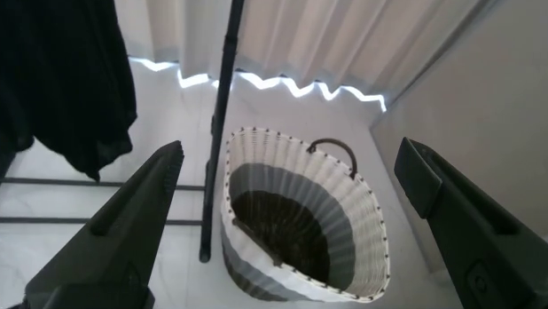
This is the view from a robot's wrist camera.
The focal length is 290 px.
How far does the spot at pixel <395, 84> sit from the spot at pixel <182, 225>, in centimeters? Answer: approximately 121.2 cm
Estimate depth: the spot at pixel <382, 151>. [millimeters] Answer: approximately 1476 mm
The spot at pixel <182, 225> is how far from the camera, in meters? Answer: approximately 1.029 m
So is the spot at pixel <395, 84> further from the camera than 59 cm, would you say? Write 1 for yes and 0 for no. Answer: 1
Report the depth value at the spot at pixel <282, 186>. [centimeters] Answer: approximately 96.7 cm
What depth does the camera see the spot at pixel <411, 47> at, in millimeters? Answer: approximately 1264 mm
